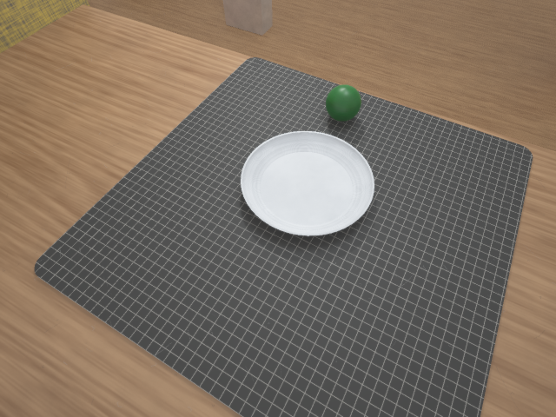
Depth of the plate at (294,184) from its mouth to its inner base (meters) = 0.015 m
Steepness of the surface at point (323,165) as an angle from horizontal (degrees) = 0 deg
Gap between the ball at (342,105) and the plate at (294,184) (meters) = 0.034 m
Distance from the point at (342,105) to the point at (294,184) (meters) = 0.123 m
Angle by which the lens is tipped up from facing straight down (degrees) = 34 deg
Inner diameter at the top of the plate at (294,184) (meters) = 0.147 m
